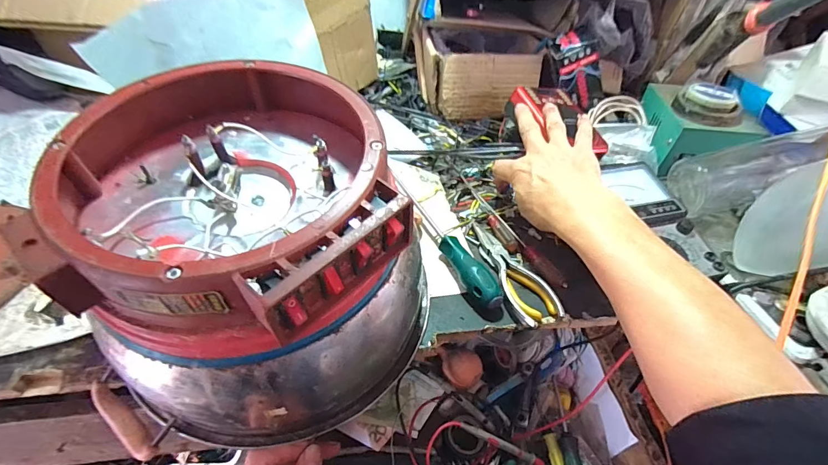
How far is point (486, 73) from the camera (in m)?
0.564
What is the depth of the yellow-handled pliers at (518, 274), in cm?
43.1
